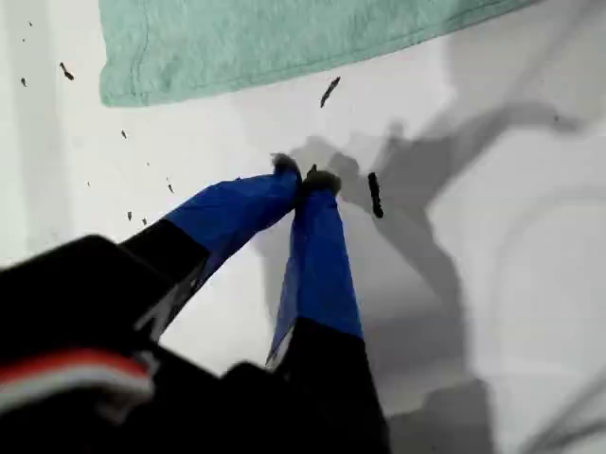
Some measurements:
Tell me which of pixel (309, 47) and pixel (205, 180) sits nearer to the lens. pixel (309, 47)
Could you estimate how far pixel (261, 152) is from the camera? 19.4 cm
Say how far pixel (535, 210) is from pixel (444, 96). 4.6 cm
